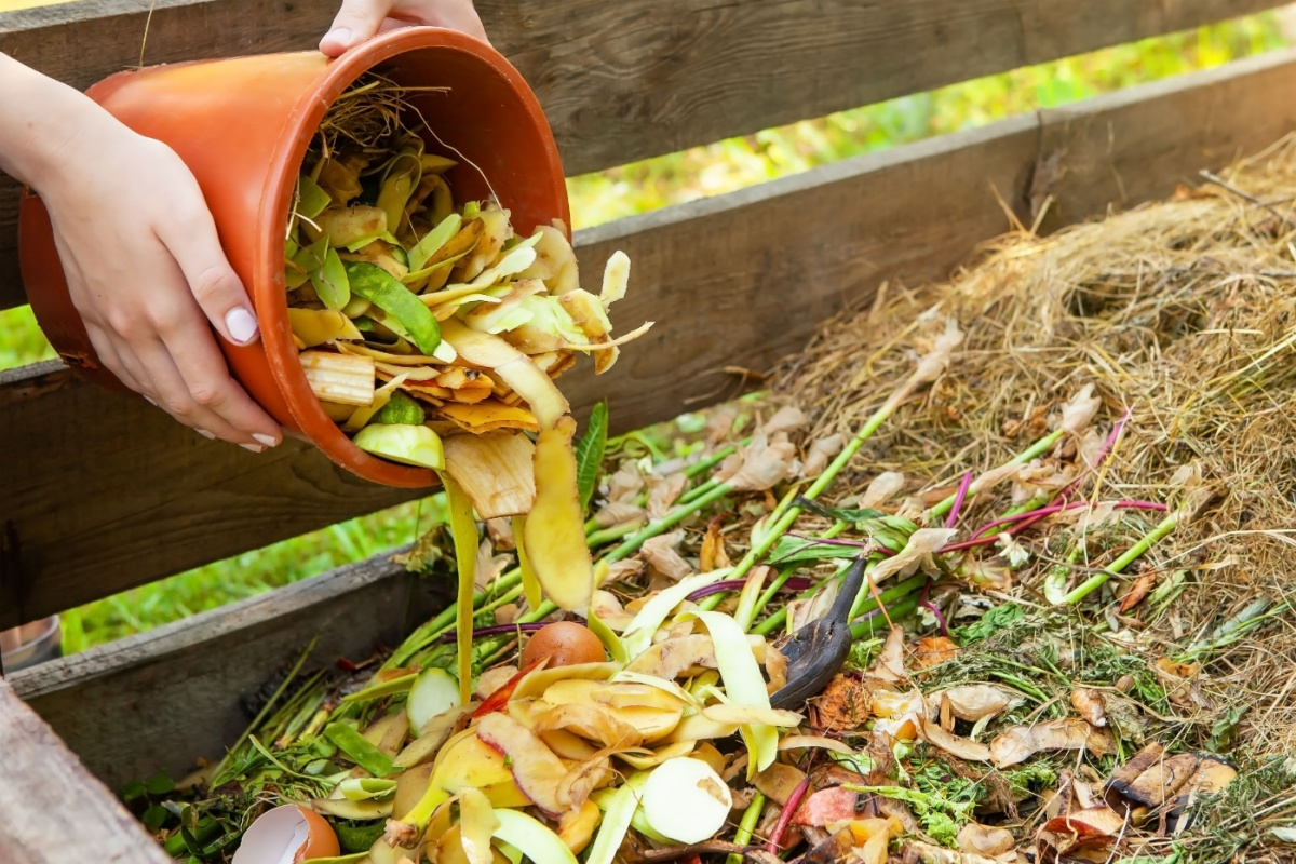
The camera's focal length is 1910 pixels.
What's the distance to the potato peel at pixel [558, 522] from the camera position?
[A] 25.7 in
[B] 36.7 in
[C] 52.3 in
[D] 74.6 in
B
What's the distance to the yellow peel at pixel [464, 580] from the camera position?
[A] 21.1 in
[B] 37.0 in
B
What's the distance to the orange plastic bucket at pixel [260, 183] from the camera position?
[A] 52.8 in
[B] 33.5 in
B
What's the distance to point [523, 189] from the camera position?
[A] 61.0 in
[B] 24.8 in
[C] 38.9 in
C
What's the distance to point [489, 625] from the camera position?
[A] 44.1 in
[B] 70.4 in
A
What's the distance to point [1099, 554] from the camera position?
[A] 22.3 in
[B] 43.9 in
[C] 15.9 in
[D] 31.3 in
B
